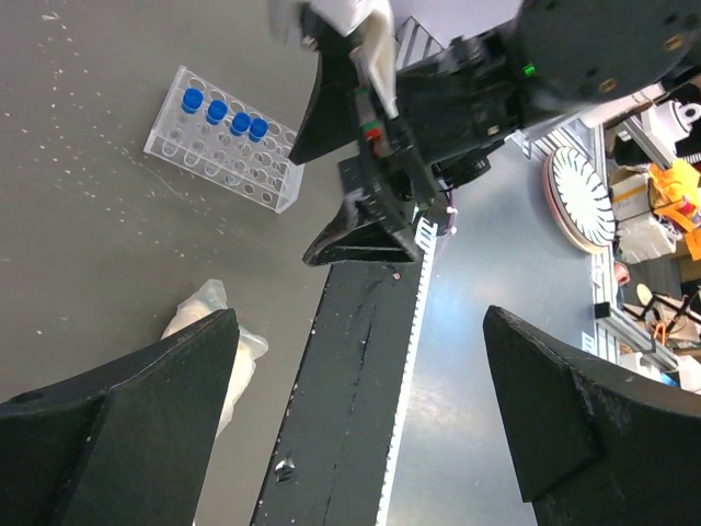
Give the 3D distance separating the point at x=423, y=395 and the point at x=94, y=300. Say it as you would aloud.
thirty-three centimetres

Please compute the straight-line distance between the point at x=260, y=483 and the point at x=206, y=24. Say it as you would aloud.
forty-four centimetres

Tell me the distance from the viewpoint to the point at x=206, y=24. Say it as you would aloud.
forty-four centimetres

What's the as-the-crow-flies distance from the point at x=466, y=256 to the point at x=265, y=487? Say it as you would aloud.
thirty-eight centimetres

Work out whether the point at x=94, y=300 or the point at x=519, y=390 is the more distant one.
the point at x=94, y=300

